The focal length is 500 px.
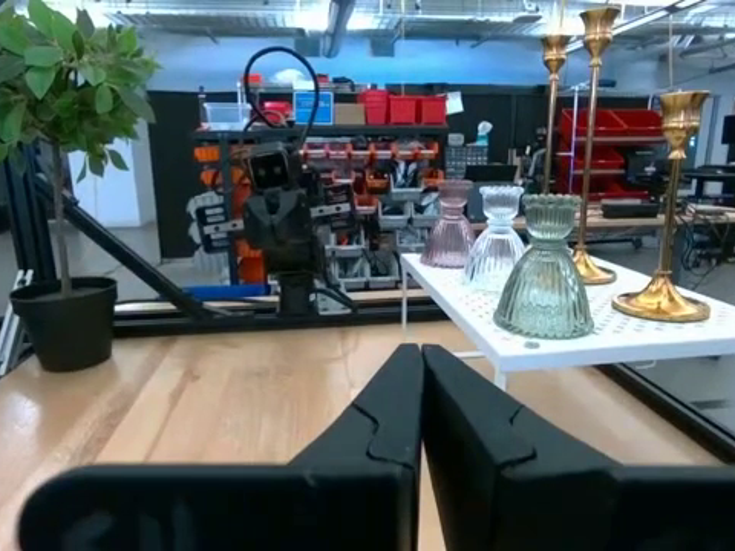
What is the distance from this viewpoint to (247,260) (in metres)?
2.868

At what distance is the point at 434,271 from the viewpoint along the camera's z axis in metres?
0.518

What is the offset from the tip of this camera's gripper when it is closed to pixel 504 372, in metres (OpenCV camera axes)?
(0.075, 0.041, 0.202)

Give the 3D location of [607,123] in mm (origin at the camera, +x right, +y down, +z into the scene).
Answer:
(2347, -1490, 4846)

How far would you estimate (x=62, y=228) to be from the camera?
0.636m

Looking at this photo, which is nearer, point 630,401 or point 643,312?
point 643,312

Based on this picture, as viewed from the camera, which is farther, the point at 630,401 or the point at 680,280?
the point at 680,280

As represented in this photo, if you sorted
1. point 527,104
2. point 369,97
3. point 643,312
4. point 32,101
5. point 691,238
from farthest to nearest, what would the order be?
1. point 527,104
2. point 691,238
3. point 369,97
4. point 32,101
5. point 643,312

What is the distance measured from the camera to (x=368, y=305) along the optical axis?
806 millimetres

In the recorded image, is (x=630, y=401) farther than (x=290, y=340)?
No

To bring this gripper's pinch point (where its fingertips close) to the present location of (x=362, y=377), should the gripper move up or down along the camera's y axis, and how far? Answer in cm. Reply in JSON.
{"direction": "down", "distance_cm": 10.2}

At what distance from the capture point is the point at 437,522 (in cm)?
35.6

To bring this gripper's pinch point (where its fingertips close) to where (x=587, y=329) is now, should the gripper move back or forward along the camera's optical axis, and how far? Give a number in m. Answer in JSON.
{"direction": "forward", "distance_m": 0.227}

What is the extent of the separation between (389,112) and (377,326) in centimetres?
181.3

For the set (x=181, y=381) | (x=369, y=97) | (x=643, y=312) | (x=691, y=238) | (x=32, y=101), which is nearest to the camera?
(x=643, y=312)

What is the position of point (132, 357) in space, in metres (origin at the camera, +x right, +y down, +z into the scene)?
(-0.316, 0.110, 0.665)

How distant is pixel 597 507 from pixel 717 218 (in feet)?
9.755

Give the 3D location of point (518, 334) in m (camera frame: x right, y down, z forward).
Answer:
(0.103, 0.040, 0.339)

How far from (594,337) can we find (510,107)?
16.466 ft

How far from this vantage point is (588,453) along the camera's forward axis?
0.200 ft

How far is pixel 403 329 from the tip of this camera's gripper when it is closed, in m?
0.638

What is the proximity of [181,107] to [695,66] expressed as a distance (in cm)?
484.4

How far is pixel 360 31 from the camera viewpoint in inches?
185.04

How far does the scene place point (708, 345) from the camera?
0.324 meters

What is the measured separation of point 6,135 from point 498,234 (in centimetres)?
49.8

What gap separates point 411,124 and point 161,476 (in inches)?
96.51

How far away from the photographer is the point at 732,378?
2.419 meters
